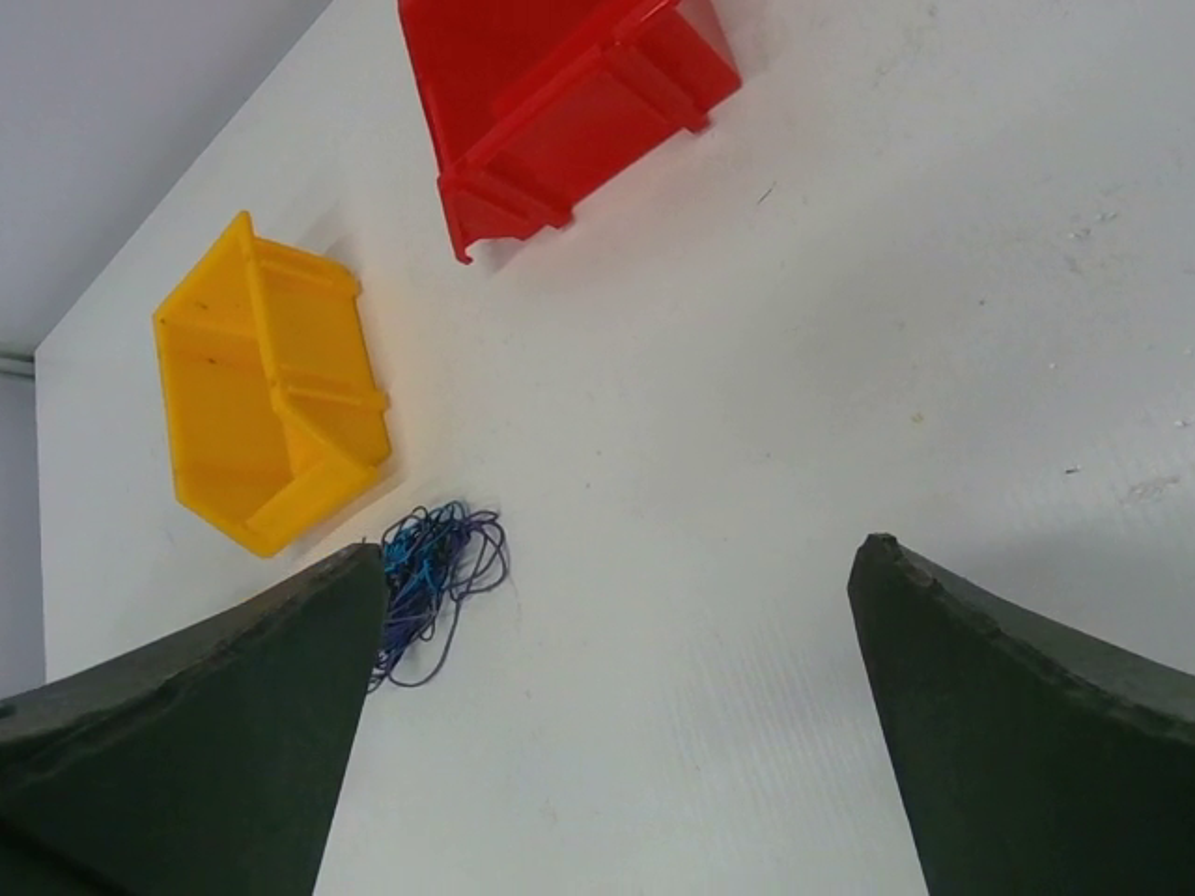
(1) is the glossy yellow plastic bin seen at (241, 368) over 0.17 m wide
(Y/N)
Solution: N
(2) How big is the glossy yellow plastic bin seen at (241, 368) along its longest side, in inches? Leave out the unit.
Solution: 7.6
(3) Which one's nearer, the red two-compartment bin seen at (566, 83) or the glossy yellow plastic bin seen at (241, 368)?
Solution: red two-compartment bin
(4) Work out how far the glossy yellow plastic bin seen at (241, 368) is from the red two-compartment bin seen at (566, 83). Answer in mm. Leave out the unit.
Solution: 341
